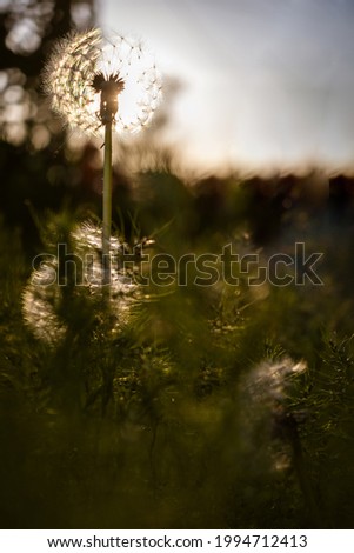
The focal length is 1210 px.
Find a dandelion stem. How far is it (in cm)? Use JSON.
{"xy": [107, 204], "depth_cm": 54.6}
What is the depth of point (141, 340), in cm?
52.5
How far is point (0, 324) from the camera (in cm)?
53.5
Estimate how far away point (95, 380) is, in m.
0.527
